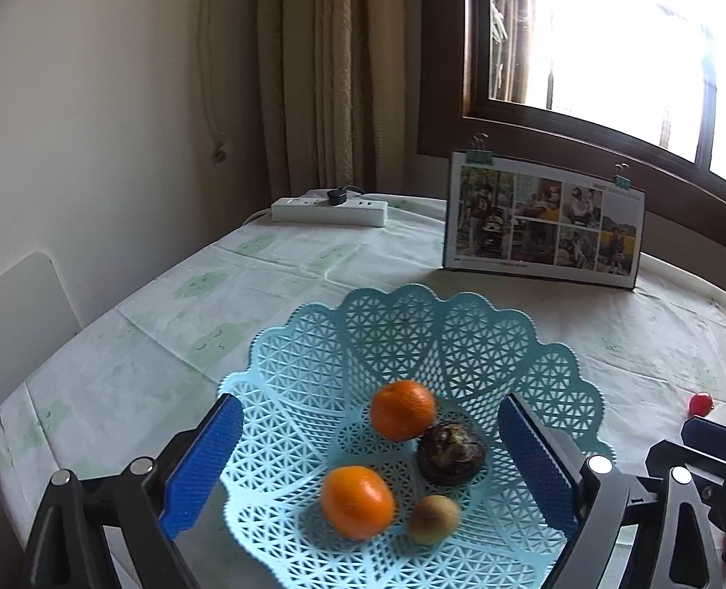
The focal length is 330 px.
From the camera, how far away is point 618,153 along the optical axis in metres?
0.555

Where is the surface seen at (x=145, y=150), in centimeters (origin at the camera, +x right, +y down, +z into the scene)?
(-45.5, -30.5, 53.2)

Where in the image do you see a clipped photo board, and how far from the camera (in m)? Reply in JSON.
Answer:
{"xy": [543, 229], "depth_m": 0.356}

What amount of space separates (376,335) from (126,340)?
25.6 centimetres

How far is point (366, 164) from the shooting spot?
77.9 cm

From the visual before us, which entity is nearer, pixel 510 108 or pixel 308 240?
pixel 308 240

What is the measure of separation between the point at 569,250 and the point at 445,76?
0.585 m

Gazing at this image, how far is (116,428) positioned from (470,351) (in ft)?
0.923

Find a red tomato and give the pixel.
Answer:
[699,404]

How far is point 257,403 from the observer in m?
0.180

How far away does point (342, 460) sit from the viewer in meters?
0.184

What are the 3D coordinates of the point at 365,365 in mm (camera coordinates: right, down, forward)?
(2, 51, 236)

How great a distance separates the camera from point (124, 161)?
0.496 metres

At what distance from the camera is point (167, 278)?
1.229 ft

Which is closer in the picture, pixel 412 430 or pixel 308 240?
pixel 412 430

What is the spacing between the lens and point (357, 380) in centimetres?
23.0

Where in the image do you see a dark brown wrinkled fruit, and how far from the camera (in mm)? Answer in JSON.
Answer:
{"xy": [450, 454], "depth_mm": 158}

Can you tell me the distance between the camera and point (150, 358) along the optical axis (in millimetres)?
253

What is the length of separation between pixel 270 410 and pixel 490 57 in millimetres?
967

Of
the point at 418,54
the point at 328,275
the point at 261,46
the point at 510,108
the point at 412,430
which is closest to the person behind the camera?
the point at 412,430

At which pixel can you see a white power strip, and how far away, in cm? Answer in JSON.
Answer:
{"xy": [330, 211], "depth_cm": 49.8}

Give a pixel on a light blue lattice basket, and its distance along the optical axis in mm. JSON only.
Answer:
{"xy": [479, 331], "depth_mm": 230}

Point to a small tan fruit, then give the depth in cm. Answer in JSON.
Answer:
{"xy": [433, 519], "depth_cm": 12.5}
